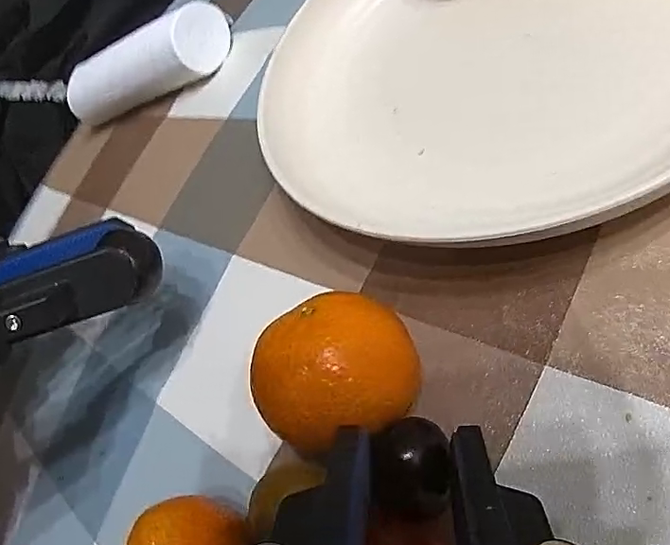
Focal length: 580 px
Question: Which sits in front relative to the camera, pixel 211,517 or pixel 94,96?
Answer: pixel 211,517

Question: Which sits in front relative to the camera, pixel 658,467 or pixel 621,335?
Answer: pixel 658,467

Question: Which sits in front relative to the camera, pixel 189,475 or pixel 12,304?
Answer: pixel 12,304

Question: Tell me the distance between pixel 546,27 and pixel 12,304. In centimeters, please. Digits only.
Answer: 21.9

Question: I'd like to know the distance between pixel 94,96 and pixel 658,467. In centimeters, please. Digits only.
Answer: 39.9

